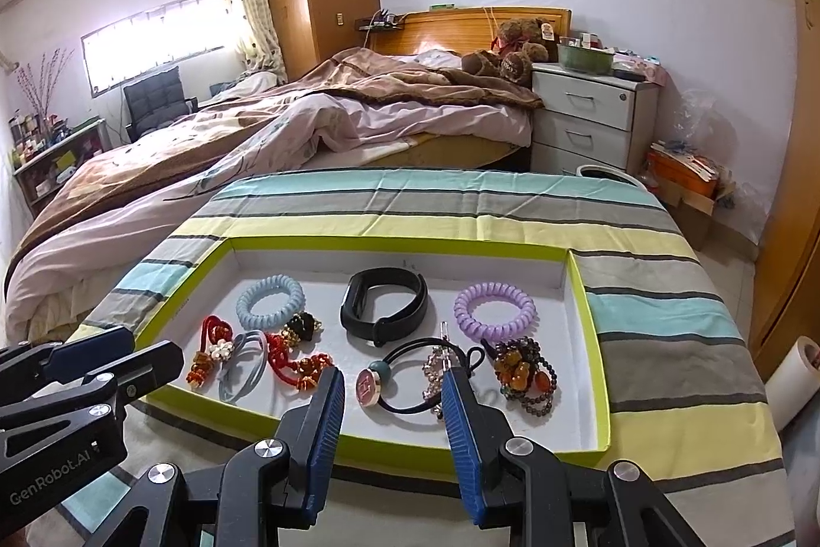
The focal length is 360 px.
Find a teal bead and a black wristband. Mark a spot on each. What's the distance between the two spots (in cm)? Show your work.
Teal bead: pixel (378, 366), depth ≈ 19.7 cm
Black wristband: pixel (387, 329), depth ≈ 21.6 cm
Gap across the image ≈ 1.9 cm
Depth gap = 21.6 - 19.7 = 1.9 cm
Distance = sqrt(gap across the image^2 + depth gap^2) = sqrt(1.9^2 + 1.9^2) = 2.7 cm
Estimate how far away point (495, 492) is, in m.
0.069
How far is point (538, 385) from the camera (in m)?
0.180
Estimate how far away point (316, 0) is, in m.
1.797
